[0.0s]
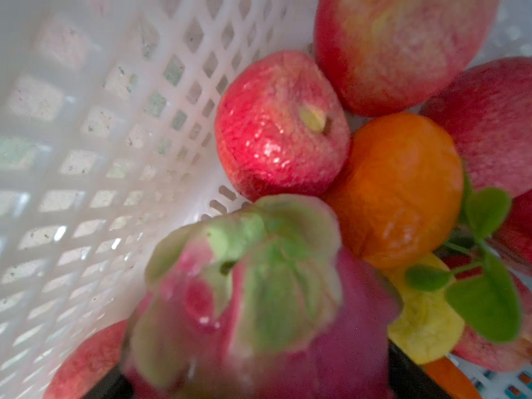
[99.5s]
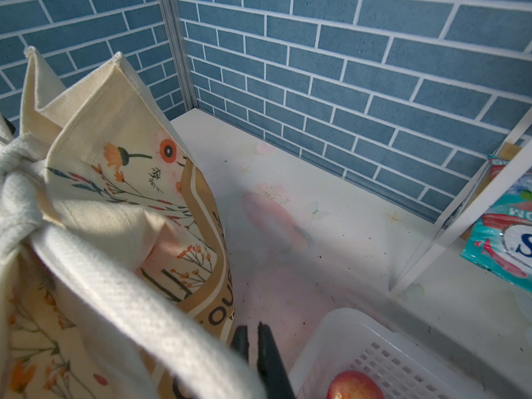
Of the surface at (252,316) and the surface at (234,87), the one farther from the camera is the surface at (234,87).
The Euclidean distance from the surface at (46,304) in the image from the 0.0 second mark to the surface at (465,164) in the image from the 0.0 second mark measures 17 centimetres.
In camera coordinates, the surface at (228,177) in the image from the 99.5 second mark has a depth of 53 centimetres.
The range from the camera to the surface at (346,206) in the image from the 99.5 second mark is 48 centimetres.
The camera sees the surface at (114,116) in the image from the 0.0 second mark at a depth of 5 centimetres.
